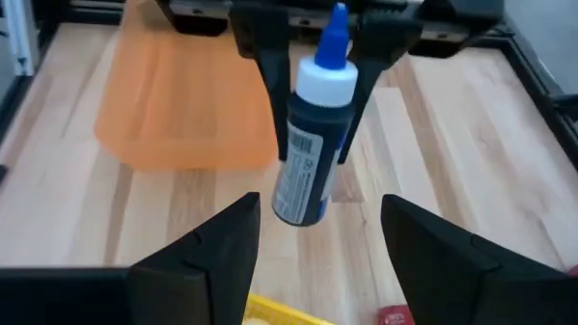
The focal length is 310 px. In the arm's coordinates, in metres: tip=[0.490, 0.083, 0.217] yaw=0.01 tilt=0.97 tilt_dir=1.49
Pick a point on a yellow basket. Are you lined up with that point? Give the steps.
Yellow basket: pixel (265, 310)
Going straight down, the gripper lands at: (274, 307)
Gap right in the image ≈ -0.011 m
Gap up in the image ≈ -0.010 m
Image right, in the arm's axes = (cos(yaw), sin(yaw)) = (cos(0.01), sin(0.01)) = (1.000, 0.010)
Image up, in the arm's axes = (-sin(yaw), cos(yaw)) = (-0.010, 1.000)
Move = gap right × image right + gap up × image up = -0.011 × (1.000, 0.010) + (-0.010) × (-0.010, 1.000) = (-0.011, -0.010) m
Goal = tip + move = (0.490, 0.083) + (-0.011, -0.010) = (0.479, 0.073) m
Length of the move = √((-0.011)² + (-0.010)²) = 0.015 m
Lined up (within 0.02 m)? 0.015 < 0.02, so yes
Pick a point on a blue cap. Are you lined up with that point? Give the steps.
Blue cap: pixel (329, 59)
Going straight down, the gripper lands at: (274, 307)
Gap right in the image ≈ 0.004 m
Gap up in the image ≈ 0.066 m
Image right, in the arm's axes = (cos(yaw), sin(yaw)) = (cos(0.01), sin(0.01)) = (1.000, 0.010)
Image up, in the arm's axes = (-sin(yaw), cos(yaw)) = (-0.010, 1.000)
Move = gap right × image right + gap up × image up = 0.004 × (1.000, 0.010) + 0.066 × (-0.010, 1.000) = (0.003, 0.066) m
Goal = tip + move = (0.490, 0.083) + (0.003, 0.066) = (0.493, 0.149) m
Length of the move = √(0.003² + 0.066²) = 0.066 m
Lined up (within 0.02 m)? 0.066 ≥ 0.02, so no
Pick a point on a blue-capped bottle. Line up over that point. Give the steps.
Blue-capped bottle: pixel (321, 109)
Going straight down, the gripper lands at: (274, 307)
Gap right in the image ≈ 0.004 m
Gap up in the image ≈ 0.053 m
Image right, in the arm's axes = (cos(yaw), sin(yaw)) = (cos(0.01), sin(0.01)) = (1.000, 0.010)
Image up, in the arm's axes = (-sin(yaw), cos(yaw)) = (-0.010, 1.000)
Move = gap right × image right + gap up × image up = 0.004 × (1.000, 0.010) + 0.053 × (-0.010, 1.000) = (0.003, 0.053) m
Goal = tip + move = (0.490, 0.083) + (0.003, 0.053) = (0.493, 0.136) m
Length of the move = √(0.003² + 0.053²) = 0.053 m
Lined up before moving (within 0.02 m)? 0.053 ≥ 0.02, so no
